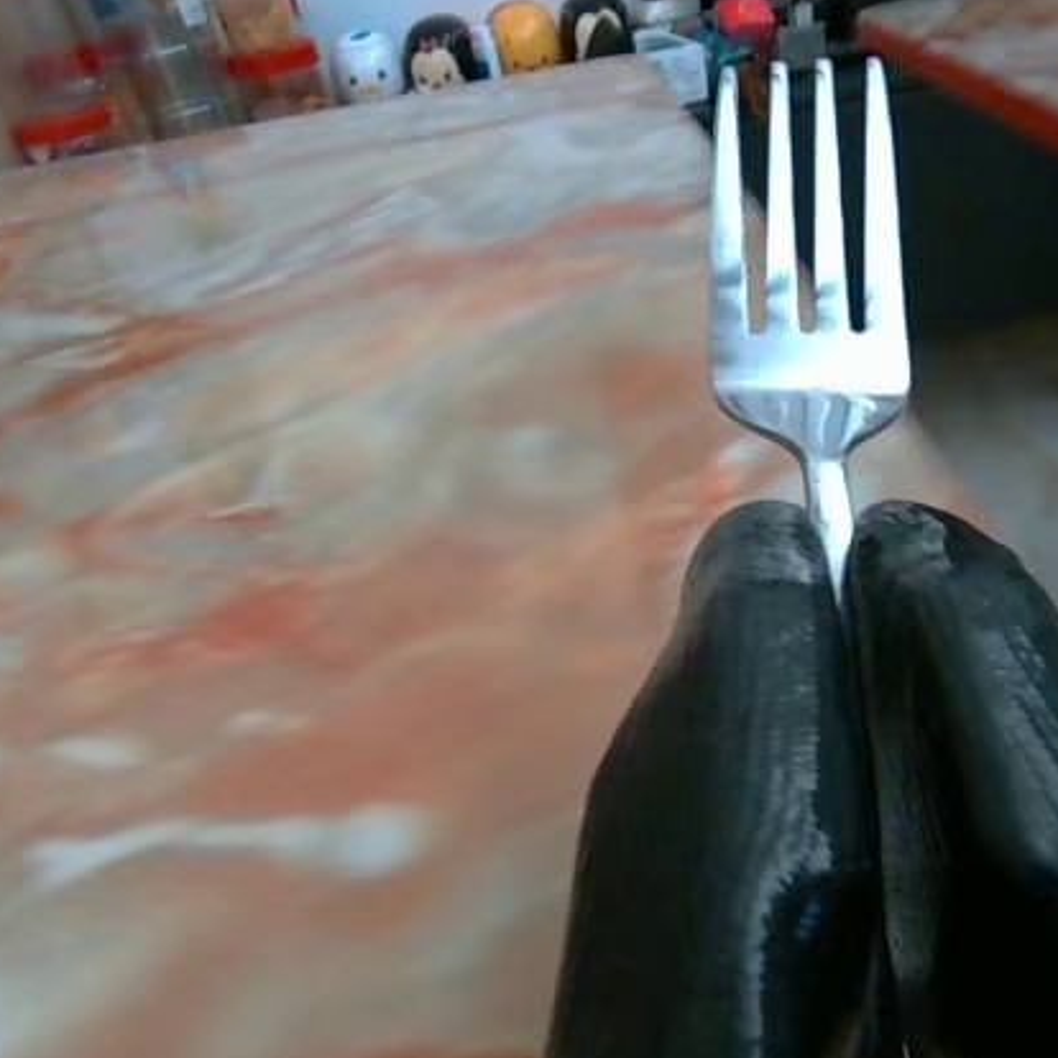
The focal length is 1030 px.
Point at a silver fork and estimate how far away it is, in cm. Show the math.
Location: (821, 387)
Edges: (711, 328), (903, 328)
Size in pixels = 903 - 711 = 192 px
True size ≈ 2.4 cm
Depth = focal length · true size / size in pixels = 1030 · 2.4 / 192 = 12.9 cm
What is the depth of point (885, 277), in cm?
13.1
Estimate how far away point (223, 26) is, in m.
1.28
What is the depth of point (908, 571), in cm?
7.9
